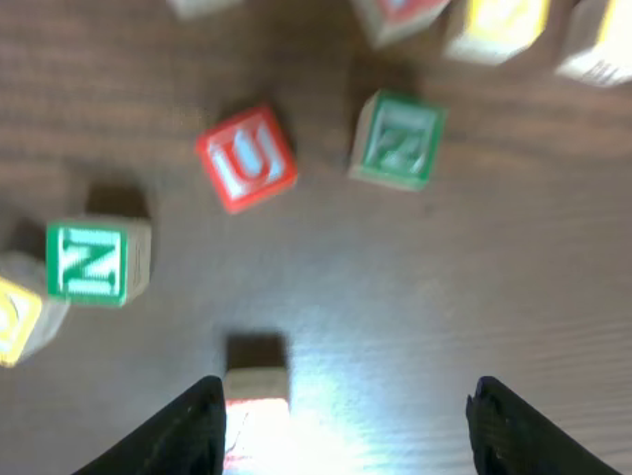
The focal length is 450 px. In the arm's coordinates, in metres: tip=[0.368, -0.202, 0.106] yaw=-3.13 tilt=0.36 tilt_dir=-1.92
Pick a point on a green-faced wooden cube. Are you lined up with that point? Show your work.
Green-faced wooden cube: at (96, 245)
Going straight down, the gripper lands at: (311, 286)
Gap right in the image ≈ -0.083 m
Gap up in the image ≈ 0.023 m
Image right, in the arm's axes = (cos(yaw), sin(yaw)) = (cos(-3.13), sin(-3.13)) = (-1.000, -0.012)
Image up, in the arm's axes = (-sin(yaw), cos(yaw)) = (0.012, -1.000)
Move = gap right × image right + gap up × image up = -0.083 × (-1.000, -0.012) + 0.023 × (0.012, -1.000) = (0.083, -0.022) m
New position = tip + move = (0.368, -0.202) + (0.083, -0.022) = (0.451, -0.224) m
Length of the move = √(0.083² + (-0.022)²) = 0.086 m
Lined up (within 0.02 m)? 0.086 ≥ 0.02, so no
